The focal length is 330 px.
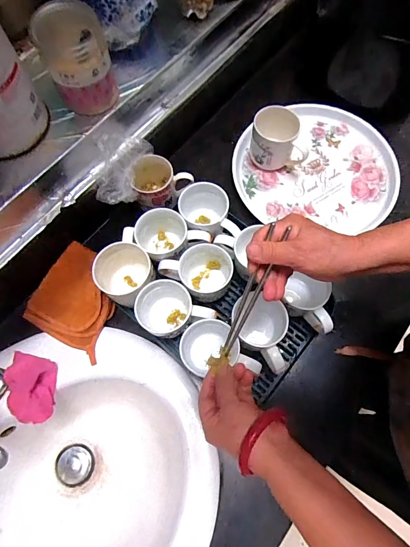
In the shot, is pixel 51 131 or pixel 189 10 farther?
pixel 189 10

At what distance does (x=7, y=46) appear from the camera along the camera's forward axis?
0.40m

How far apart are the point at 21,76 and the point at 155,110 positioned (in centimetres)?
21.3

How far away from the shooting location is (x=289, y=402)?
58.1 centimetres

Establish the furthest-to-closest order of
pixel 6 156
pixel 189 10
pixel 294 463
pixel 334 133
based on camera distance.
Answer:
pixel 334 133 → pixel 189 10 → pixel 6 156 → pixel 294 463

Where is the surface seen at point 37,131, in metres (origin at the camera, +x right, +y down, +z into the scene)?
(-0.233, -0.198, 0.465)

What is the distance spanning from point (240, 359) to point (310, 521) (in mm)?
199

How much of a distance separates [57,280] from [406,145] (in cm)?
71.4

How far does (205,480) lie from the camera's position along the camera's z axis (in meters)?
0.48

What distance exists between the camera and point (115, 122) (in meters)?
0.55

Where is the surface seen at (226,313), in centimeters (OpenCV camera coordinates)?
(3.6, 6.7, 55.1)

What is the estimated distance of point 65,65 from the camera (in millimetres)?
421

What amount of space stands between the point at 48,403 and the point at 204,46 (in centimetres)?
63.1

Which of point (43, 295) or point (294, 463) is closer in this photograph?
point (294, 463)

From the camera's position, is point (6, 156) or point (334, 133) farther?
point (334, 133)

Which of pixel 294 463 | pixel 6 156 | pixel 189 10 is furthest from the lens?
pixel 189 10

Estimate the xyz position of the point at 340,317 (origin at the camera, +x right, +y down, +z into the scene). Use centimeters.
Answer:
(22.6, 7.4, 54.4)

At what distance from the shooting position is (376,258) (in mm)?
328

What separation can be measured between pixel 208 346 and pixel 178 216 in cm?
20.9

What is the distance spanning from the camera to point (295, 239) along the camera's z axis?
1.081 feet

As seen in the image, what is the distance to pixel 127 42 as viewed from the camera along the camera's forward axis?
502 millimetres

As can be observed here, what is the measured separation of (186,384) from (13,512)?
361 mm

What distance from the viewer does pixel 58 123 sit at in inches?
19.23
